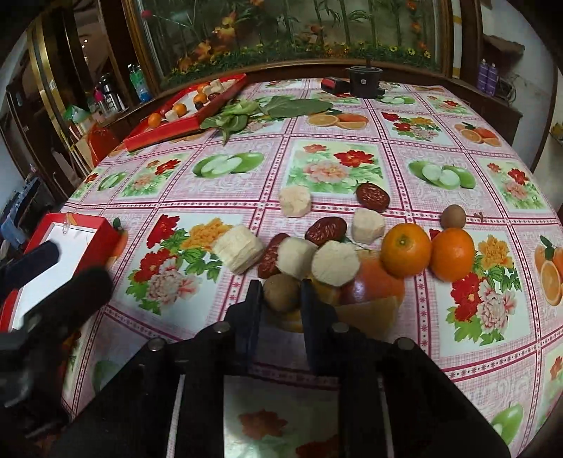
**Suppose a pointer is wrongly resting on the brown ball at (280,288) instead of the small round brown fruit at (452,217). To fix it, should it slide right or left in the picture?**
right

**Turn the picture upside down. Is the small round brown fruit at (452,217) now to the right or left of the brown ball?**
left

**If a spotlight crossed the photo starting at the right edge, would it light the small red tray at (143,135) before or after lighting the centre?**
after

